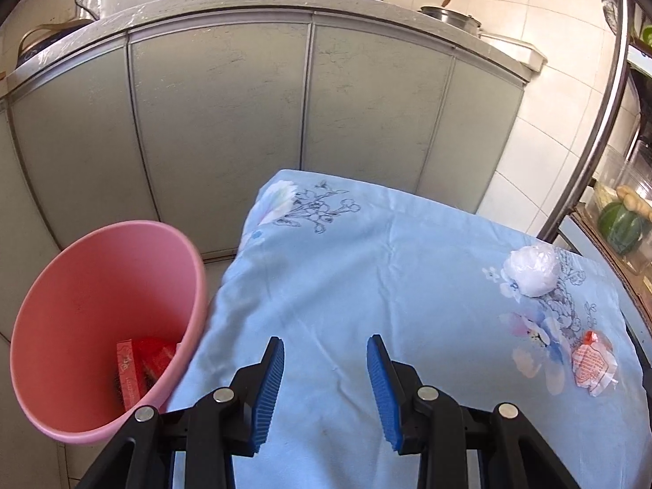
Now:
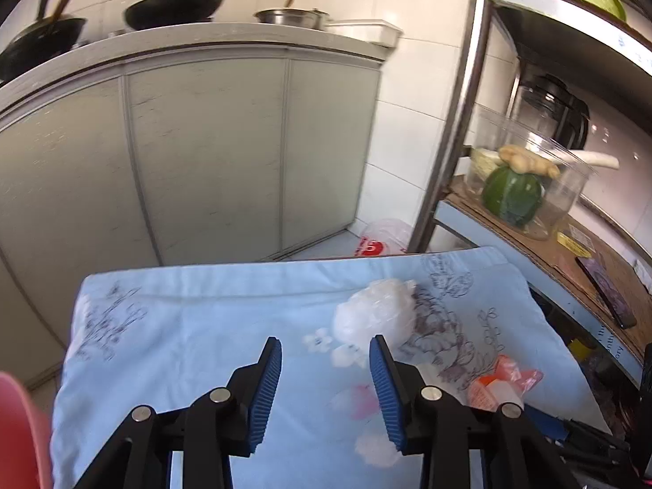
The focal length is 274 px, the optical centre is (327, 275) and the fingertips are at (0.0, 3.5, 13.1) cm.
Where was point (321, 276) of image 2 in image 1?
[492, 233]
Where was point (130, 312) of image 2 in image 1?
[345, 204]
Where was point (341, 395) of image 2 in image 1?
[505, 315]
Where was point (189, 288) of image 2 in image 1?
[396, 205]
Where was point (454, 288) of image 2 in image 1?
[573, 277]
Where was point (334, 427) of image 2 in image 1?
[500, 335]
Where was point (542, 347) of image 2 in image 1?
[621, 346]
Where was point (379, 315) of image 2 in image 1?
[542, 261]
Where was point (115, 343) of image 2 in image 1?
[327, 222]
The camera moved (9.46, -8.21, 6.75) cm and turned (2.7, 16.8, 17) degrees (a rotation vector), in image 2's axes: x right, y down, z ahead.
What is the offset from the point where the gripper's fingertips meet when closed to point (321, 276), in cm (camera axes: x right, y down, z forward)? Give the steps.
Same point in image 1: (492, 233)
Lens distortion: too large to triangulate
Estimated depth ≈ 26.8 cm
Right of the camera = (x − centre x) × depth / focal length = (321 − 327) × 26.8 / 274 = -0.6 cm
Down from the camera = (y − centre y) × depth / focal length = (276 − 275) × 26.8 / 274 = 0.1 cm
From the fingertips = (right, down, depth) − fingertips = (-0.6, 0.1, 26.8) − (0.0, 3.5, 13.1) = (-0.6, -3.4, 13.7) cm
Between the fingers? no
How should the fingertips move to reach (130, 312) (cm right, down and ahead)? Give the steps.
Same point in image 1: (345, 204)
Lens distortion: too large to triangulate
Estimated depth ≈ 19.8 cm
Right of the camera ≈ -17.6 cm
Down from the camera ≈ 3.3 cm
From the fingertips = (right, down, depth) − fingertips = (-17.6, 3.3, 19.8) − (0.0, 3.5, 13.1) = (-17.6, -0.2, 6.7) cm
Between the fingers? no
